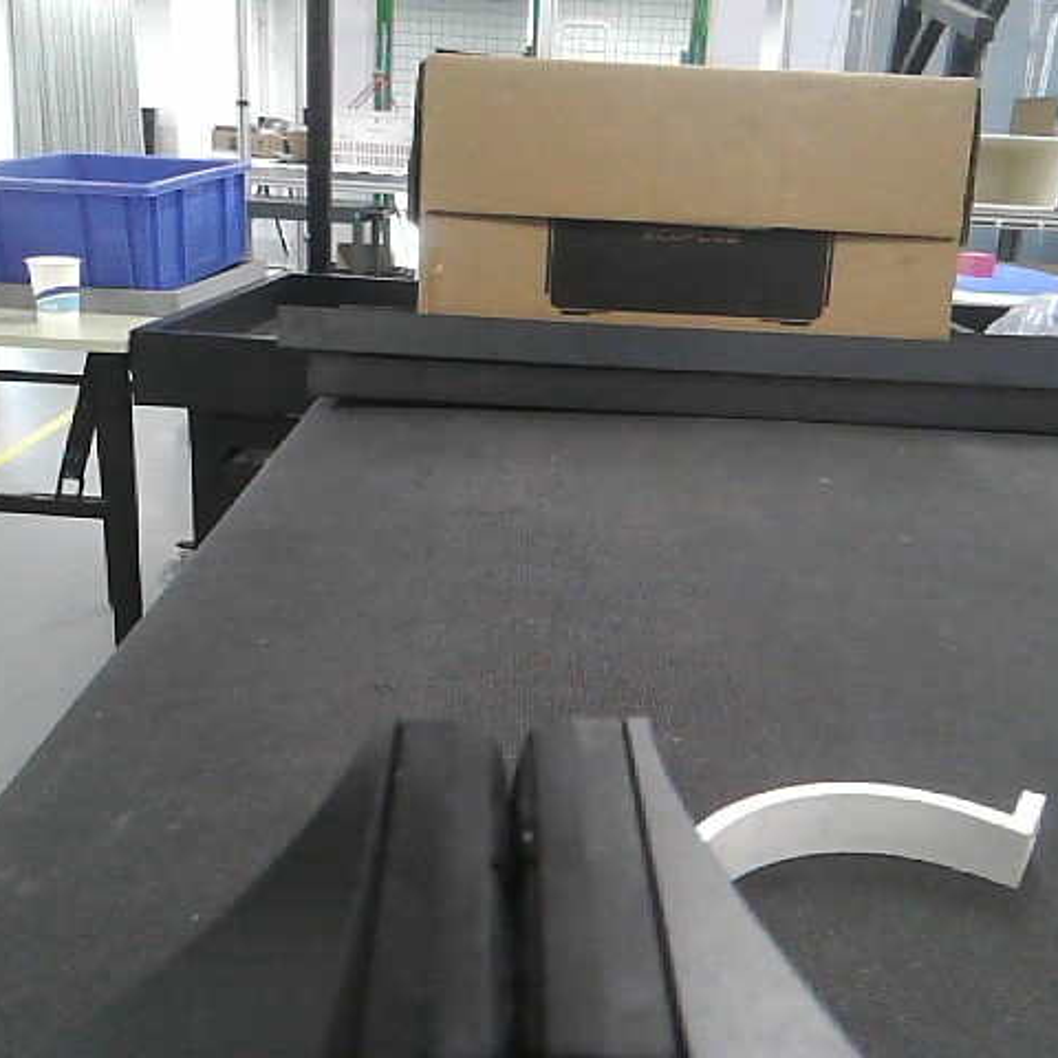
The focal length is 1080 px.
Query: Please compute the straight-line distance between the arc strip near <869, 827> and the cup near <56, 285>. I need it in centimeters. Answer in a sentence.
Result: The actual distance between the arc strip near <869, 827> and the cup near <56, 285> is close to 130.8 cm.
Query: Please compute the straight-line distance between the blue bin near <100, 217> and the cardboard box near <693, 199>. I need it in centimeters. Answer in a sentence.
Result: The actual distance between the blue bin near <100, 217> and the cardboard box near <693, 199> is close to 91.6 cm.
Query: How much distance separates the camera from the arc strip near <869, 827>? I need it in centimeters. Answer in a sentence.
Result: From where the picture was taken, the arc strip near <869, 827> is about 37.5 cm away.
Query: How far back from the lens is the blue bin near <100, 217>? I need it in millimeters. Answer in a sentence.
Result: Looking through the camera, the blue bin near <100, 217> is about 1492 mm away.
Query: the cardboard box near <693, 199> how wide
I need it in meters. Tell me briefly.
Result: The cardboard box near <693, 199> measures 0.214 m across.
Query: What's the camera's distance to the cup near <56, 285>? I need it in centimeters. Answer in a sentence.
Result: The cup near <56, 285> has a depth from the camera of 142.1 cm.
